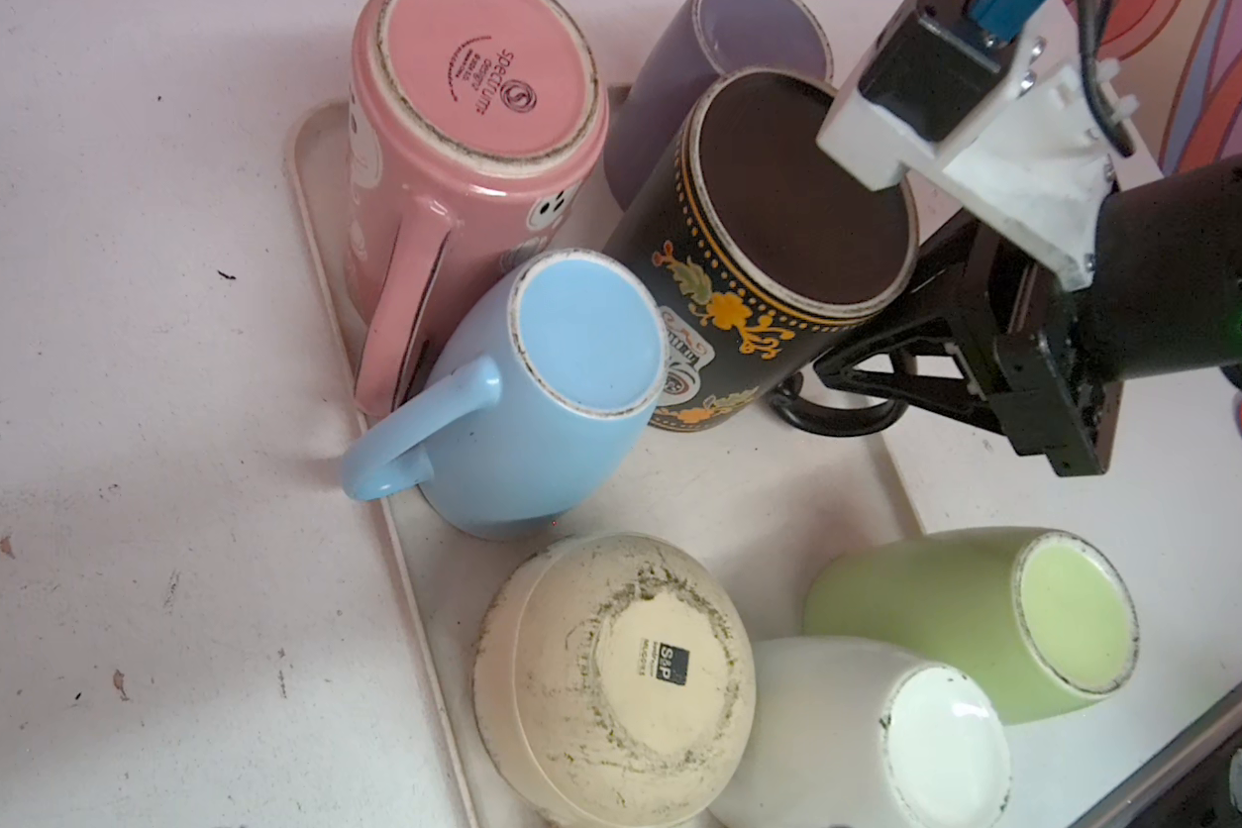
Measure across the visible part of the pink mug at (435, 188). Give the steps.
Actual size ≈ 7.7 cm
Edges: (350, 186), (574, 192)
Size in pixels = √((574 − 350)² + (192 − 186)²) = 224 px
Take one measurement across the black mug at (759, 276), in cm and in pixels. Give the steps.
Actual size ≈ 9.1 cm
Edges: (669, 149), (816, 355)
Size in pixels = √((816 − 669)² + (355 − 149)²) = 253 px
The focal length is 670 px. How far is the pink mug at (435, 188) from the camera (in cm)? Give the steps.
Depth = focal length × actual size / size in pixels = 670 × 7.7 / 224 = 23.0 cm
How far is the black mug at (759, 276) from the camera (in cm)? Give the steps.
Depth = focal length × actual size / size in pixels = 670 × 9.1 / 253 = 24.1 cm
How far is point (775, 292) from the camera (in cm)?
23.5
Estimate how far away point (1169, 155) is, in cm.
56.8
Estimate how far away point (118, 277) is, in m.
0.28
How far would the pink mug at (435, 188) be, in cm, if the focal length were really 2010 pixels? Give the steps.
Depth = focal length × actual size / size in pixels = 2010 × 7.7 / 224 = 69.1 cm
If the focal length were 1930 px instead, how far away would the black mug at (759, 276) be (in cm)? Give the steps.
Depth = focal length × actual size / size in pixels = 1930 × 9.1 / 253 = 69.4 cm
